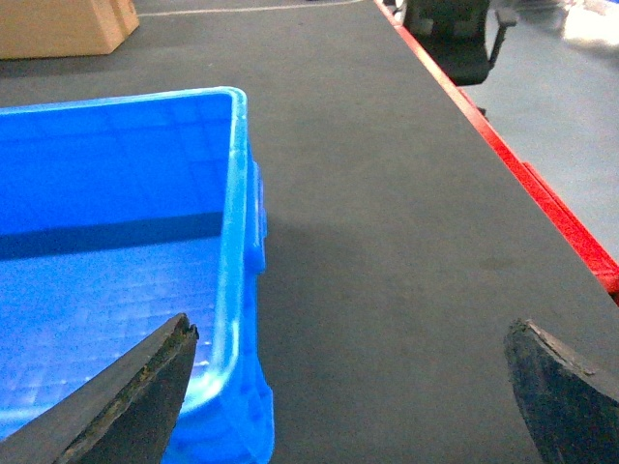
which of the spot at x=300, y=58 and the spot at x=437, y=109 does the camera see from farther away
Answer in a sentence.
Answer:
Looking at the spot at x=300, y=58 and the spot at x=437, y=109, the one further back is the spot at x=300, y=58.
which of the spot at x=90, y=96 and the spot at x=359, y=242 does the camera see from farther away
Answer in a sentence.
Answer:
Looking at the spot at x=90, y=96 and the spot at x=359, y=242, the one further back is the spot at x=90, y=96.
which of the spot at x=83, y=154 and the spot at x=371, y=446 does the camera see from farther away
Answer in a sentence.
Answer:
Looking at the spot at x=83, y=154 and the spot at x=371, y=446, the one further back is the spot at x=83, y=154.
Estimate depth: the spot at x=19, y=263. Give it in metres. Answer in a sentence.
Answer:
In this image, the depth of the spot at x=19, y=263 is roughly 0.449 m.
